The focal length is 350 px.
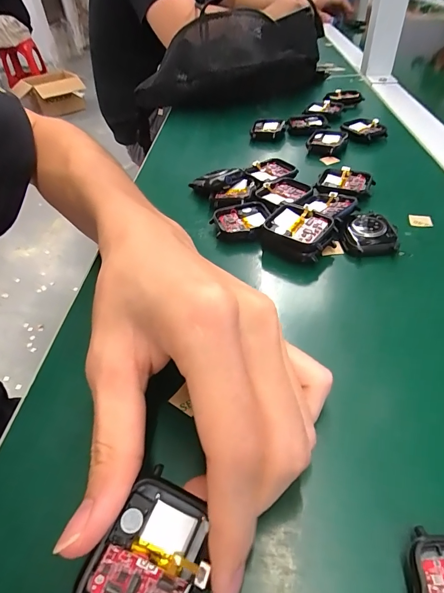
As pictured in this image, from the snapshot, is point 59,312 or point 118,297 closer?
point 118,297

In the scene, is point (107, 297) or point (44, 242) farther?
point (44, 242)

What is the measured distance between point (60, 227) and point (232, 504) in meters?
1.780

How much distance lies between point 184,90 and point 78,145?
0.849 ft

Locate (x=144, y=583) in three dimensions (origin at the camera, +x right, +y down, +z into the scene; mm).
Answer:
(-26, 94, 115)

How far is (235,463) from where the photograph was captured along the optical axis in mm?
108

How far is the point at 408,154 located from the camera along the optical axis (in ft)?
1.173

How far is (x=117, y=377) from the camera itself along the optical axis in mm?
137

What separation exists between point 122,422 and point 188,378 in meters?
0.034

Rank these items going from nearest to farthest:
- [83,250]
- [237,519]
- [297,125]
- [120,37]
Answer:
[237,519] → [297,125] → [120,37] → [83,250]

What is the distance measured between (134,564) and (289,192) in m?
0.273

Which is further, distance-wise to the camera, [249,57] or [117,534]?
[249,57]

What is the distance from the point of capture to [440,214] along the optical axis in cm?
27.8

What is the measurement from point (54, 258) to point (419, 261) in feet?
5.308

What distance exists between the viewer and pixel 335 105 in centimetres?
44.8

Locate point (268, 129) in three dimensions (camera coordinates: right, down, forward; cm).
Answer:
(5.6, -19.8, 41.5)

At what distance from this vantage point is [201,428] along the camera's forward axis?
0.111 meters

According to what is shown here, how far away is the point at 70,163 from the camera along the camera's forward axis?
0.887ft

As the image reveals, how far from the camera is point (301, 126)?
413 millimetres

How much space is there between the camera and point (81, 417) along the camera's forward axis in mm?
176

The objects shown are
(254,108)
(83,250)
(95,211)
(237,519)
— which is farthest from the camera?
(83,250)

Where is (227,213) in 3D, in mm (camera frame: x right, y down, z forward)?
(5, -68, 285)

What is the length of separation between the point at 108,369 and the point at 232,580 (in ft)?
0.271
